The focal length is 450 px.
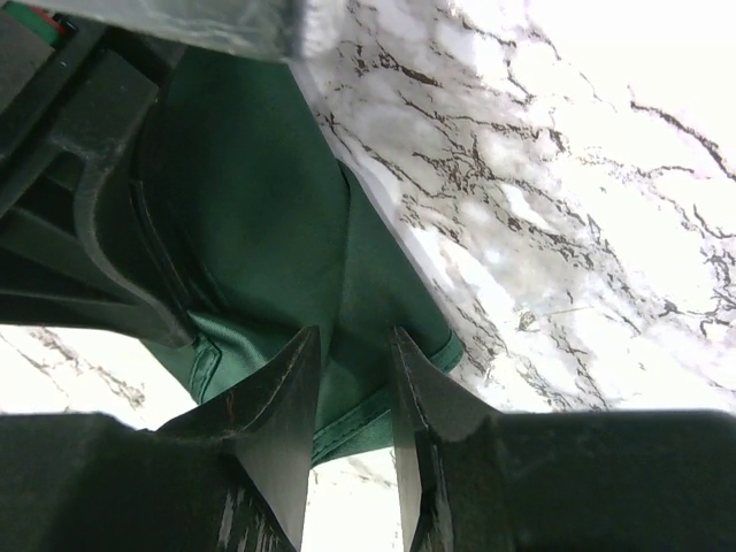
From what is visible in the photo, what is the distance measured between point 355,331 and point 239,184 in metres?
0.066

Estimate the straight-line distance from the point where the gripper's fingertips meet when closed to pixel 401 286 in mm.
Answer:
24

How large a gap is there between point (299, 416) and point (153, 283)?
6.2 centimetres

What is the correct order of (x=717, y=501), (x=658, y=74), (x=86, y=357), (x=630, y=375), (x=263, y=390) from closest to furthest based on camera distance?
1. (x=717, y=501)
2. (x=263, y=390)
3. (x=658, y=74)
4. (x=630, y=375)
5. (x=86, y=357)

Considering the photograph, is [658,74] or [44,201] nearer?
[44,201]

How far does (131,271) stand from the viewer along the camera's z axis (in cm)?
11.9

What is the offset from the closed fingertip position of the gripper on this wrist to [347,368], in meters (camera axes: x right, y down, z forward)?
(-0.002, 0.013, 0.013)

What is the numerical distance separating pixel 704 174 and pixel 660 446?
127mm

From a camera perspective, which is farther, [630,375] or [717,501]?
[630,375]

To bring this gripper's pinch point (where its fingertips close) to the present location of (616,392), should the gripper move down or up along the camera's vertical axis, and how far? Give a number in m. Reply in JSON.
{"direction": "down", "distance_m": 0.019}

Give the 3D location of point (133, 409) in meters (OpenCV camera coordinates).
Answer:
(-0.114, 0.063, 0.216)

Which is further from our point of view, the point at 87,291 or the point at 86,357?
the point at 86,357

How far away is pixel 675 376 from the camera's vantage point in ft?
0.477

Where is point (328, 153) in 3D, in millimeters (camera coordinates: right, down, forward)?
(-14, -41, 149)

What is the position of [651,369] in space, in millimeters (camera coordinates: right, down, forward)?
(92, 30, 147)

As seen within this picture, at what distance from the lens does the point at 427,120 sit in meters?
0.141

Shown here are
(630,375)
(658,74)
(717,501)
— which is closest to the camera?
(717,501)

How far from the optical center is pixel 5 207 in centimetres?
7.9

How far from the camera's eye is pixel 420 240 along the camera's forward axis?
15.4cm

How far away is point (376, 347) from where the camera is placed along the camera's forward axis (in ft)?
0.521

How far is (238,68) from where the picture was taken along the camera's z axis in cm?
14.4

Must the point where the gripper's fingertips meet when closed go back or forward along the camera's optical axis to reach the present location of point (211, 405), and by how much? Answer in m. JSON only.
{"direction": "back", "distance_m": 0.064}

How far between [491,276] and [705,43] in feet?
0.277

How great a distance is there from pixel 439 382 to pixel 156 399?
0.164 meters

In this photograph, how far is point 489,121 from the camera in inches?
5.38

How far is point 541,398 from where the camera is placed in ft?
0.524
